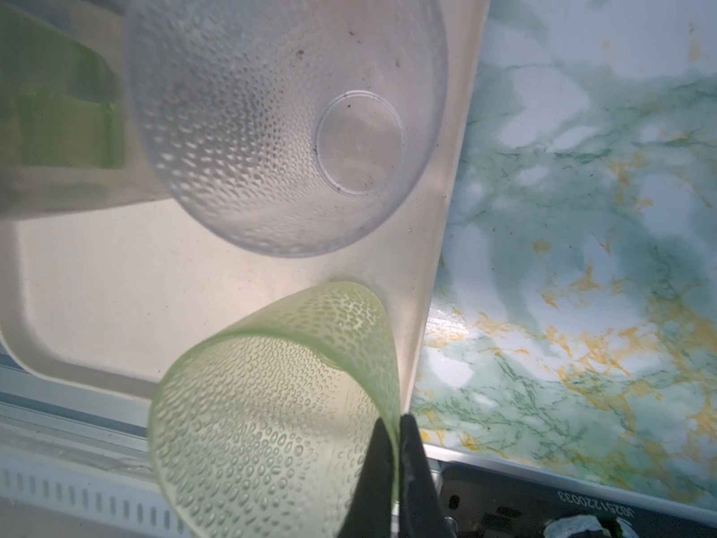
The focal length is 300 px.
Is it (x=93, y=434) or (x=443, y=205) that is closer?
(x=443, y=205)

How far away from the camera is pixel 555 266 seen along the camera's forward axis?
0.16m

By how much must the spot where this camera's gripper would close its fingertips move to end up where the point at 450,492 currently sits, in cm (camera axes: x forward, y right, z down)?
(9.4, 4.9, 8.4)

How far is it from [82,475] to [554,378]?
13.37 inches

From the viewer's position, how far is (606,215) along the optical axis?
147mm

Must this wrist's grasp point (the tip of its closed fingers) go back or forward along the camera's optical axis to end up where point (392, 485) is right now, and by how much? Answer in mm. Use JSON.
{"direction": "back", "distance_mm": 26}

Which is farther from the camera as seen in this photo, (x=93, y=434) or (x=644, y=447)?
(x=93, y=434)

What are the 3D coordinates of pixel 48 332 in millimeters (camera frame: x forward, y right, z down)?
(225, -204, 39)

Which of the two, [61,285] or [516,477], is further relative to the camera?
[61,285]

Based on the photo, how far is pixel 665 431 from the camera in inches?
6.47

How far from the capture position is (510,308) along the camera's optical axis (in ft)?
0.55

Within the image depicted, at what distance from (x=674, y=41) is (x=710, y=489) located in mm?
245

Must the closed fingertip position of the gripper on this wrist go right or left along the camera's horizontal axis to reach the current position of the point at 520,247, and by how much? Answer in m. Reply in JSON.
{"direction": "right", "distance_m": 0.081}

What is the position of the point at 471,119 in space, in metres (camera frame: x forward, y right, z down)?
(0.150, 0.060, -0.074)

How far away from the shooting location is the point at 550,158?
147 millimetres

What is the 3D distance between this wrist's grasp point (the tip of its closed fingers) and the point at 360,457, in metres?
0.03

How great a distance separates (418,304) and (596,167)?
116mm

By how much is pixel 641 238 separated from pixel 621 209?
19 millimetres

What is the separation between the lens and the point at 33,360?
22.7 centimetres

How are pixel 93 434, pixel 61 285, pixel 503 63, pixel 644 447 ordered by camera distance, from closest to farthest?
1. pixel 503 63
2. pixel 644 447
3. pixel 61 285
4. pixel 93 434

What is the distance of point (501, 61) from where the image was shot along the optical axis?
142 mm

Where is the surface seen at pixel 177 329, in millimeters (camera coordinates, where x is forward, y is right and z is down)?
(206, -113, 36)

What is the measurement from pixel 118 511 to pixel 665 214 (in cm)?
40.9

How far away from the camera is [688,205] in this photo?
5.44 inches

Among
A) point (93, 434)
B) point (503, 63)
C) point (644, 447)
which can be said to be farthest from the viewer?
point (93, 434)

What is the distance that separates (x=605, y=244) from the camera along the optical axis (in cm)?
15.0
